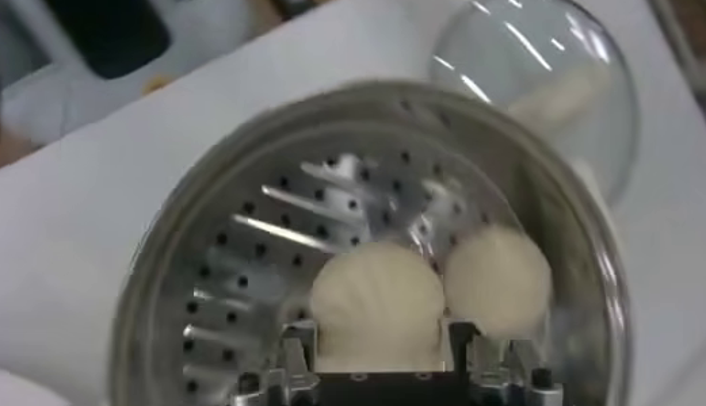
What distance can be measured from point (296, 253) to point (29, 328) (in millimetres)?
254

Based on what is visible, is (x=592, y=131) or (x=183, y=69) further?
(x=183, y=69)

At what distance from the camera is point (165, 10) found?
929 millimetres

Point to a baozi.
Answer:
[377, 297]

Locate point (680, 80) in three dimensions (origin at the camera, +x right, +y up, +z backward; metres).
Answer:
(0.429, 0.160, -0.583)

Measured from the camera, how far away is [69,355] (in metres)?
0.372

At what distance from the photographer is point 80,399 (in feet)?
1.200

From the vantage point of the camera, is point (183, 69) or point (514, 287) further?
point (183, 69)

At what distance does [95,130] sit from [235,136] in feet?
0.849

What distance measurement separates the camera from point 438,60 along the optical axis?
0.500 meters

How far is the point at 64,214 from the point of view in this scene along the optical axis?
0.389 metres

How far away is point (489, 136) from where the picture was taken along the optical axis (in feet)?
0.912

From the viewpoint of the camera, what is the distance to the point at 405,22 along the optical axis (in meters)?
0.499

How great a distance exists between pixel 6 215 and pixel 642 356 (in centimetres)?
64.9

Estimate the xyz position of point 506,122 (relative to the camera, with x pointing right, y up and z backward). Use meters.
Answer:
(0.088, 0.046, -0.260)

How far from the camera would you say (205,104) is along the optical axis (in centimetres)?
43.4

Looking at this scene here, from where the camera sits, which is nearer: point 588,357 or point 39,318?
point 588,357

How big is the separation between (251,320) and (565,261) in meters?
0.213
